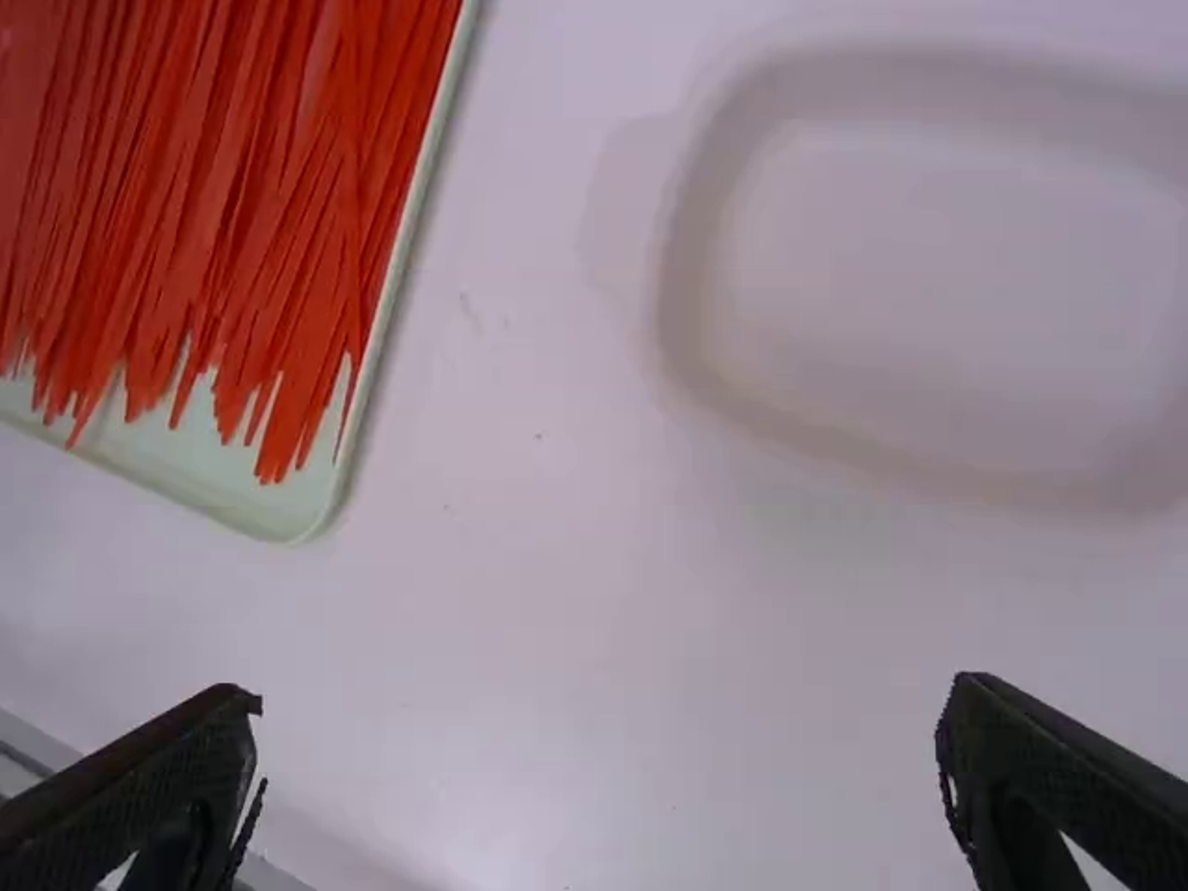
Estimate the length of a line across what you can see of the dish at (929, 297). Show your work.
True size ≈ 15.1 cm
Opposite edges: (917, 482), (941, 50)
Size in pixels = √((941 - 917)² + (482 - 50)²) = 433 px
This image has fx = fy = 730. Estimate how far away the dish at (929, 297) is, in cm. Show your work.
Distance = focal length × true size / size in pixels = 730 × 15.1 / 433 = 25.5 cm
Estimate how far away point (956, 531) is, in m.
0.259
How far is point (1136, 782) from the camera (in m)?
0.064
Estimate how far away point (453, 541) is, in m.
0.312
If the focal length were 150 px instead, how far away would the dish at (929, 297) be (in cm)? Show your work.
Distance = focal length × true size / size in pixels = 150 × 15.1 / 433 = 5.2 cm
